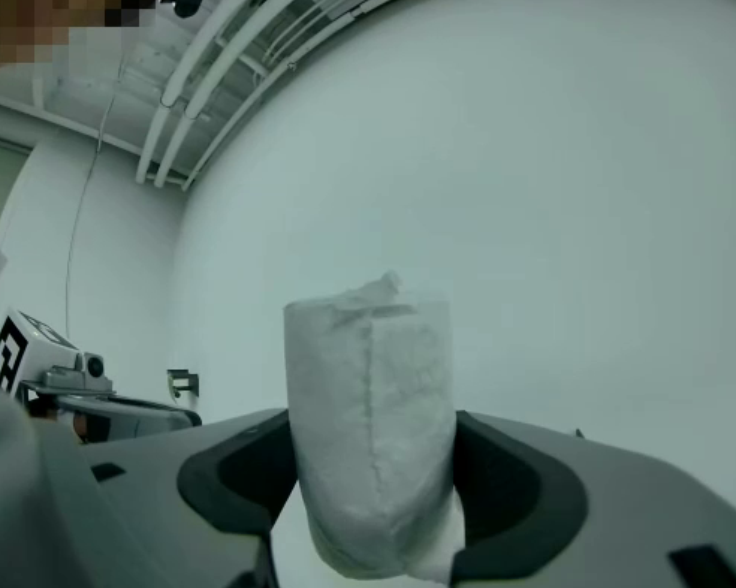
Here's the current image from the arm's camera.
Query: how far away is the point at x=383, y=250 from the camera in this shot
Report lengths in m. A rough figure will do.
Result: 0.38 m
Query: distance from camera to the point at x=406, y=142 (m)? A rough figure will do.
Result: 0.40 m
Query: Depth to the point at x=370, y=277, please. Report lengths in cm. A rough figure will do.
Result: 39 cm
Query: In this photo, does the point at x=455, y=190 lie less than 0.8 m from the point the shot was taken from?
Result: yes
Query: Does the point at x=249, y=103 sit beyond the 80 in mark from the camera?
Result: no
